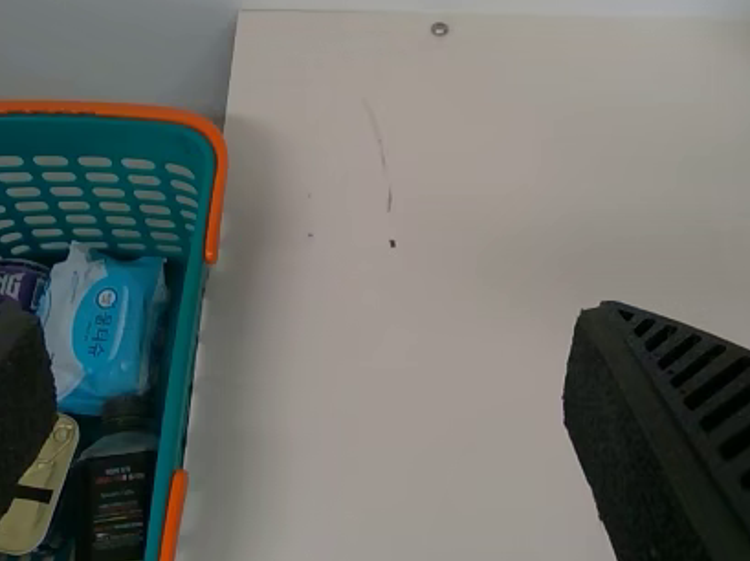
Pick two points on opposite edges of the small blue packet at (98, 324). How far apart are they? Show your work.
Physical size: about 12.9 cm
Edge pixels: (84, 413), (109, 259)
Size in pixels = sqrt((109 - 84)^2 + (413 - 259)^2) = 156 px
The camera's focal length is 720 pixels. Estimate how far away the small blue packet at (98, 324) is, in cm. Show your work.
Distance from the camera = focal length * physical size / size in pixels = 720 * 12.9 / 156 = 59.5 cm
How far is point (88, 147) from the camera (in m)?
0.491
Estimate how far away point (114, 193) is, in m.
0.540
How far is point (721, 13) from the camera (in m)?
0.598
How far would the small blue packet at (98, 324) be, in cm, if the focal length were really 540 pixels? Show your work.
Distance from the camera = focal length * physical size / size in pixels = 540 * 12.9 / 156 = 44.7 cm
